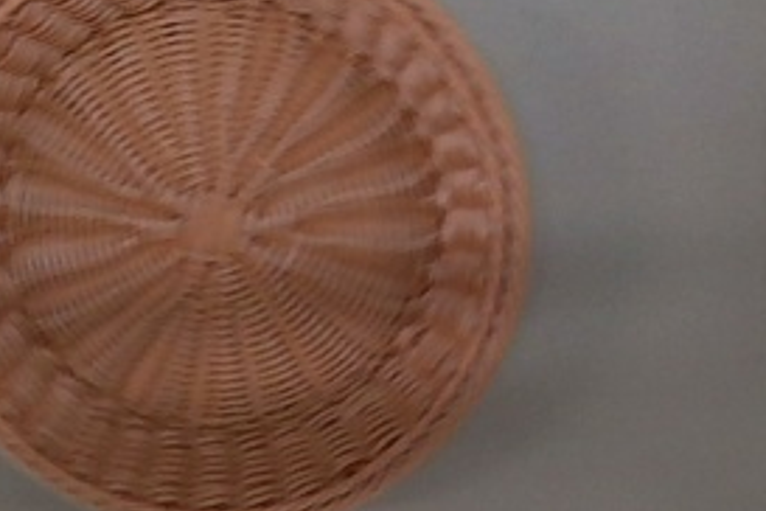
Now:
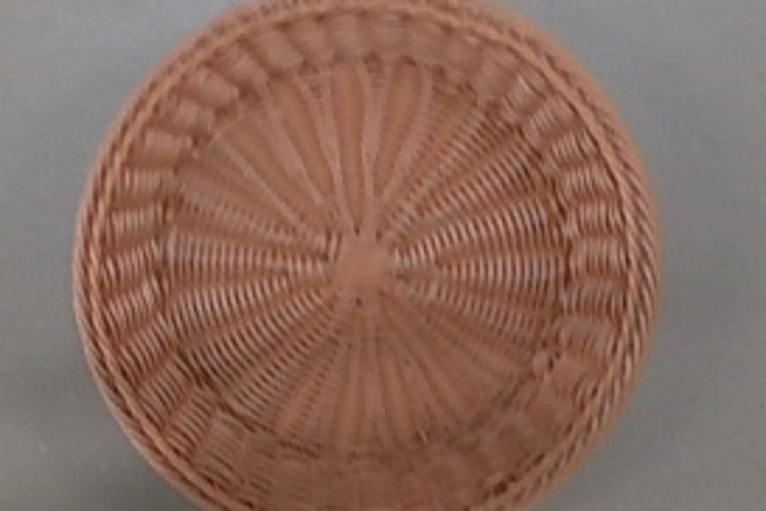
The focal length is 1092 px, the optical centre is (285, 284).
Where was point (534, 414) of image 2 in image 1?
[394, 393]
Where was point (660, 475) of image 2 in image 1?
[534, 464]
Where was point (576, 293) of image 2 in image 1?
[443, 266]
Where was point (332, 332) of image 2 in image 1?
[184, 296]
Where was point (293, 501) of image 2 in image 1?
[131, 474]
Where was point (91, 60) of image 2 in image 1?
out of view
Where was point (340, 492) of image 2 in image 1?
[185, 467]
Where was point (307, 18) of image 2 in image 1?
out of view
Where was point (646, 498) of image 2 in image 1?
[518, 487]
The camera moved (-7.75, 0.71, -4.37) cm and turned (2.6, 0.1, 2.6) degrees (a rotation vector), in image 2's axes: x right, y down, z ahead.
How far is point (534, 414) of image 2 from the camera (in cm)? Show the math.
In image 1: (394, 393)
Lens distortion: small
Without the rotation = (394, 393) rotated by (-2.6, -0.1, -2.6) degrees = (399, 438)
Disparity in x = 399 - 534 = -135 px
Pixels from centre = 399 - 285 = 114 px
Depth = (focal length * move right - pixels from centre * move ahead) / disparity = (1092 * (-7.75) - 114 * (-4.37)) / (-135) = (-8463 - (-498.18)) / (-135) = -7964.82 / (-135) = 59.0 cm
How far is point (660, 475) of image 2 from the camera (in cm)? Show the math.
In image 1: (534, 464)
Lens distortion: small
Without the rotation = (534, 464) rotated by (-2.6, -0.1, -2.6) degrees = (543, 504)
Disparity in x = 543 - 660 = -117 px
Pixels from centre = 543 - 285 = 258 px
Depth = (focal length * move right - pixels from centre * move ahead) / disparity = (1092 * (-7.75) - 258 * (-4.37)) / (-117) = (-8463 - (-1127.46)) / (-117) = -7335.54 / (-117) = 62.7 cm
